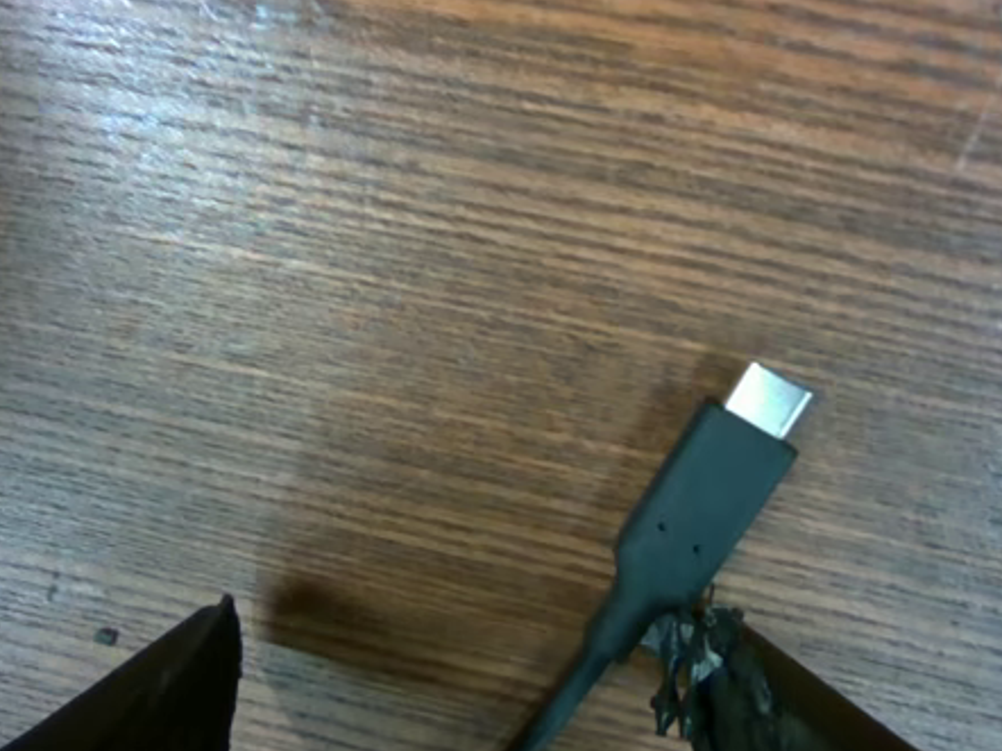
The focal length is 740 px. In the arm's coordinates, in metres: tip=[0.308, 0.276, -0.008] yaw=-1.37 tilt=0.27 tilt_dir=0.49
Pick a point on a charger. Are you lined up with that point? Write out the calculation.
Charger: at (706, 495)
Going straight down, the gripper lands at: (468, 624)
Offset right in the image ~ 0.030 m
Offset up in the image ~ 0.020 m
Image right, in the arm's axes = (cos(yaw), sin(yaw)) = (cos(-1.37), sin(-1.37)) = (0.199, -0.980)
Image up, in the arm's axes = (-sin(yaw), cos(yaw)) = (0.980, 0.199)
Move = offset right * image right + offset up * image up = 0.030 * (0.199, -0.980) + 0.020 * (0.980, 0.199) = (0.026, -0.025) m
Target = tip + move = (0.308, 0.276) + (0.026, -0.025) = (0.334, 0.251) m
Distance to move = sqrt(0.026**2 + (-0.025)**2) = 0.036 m
Lined up (within 0.02 m)? 0.036 >= 0.02, so no
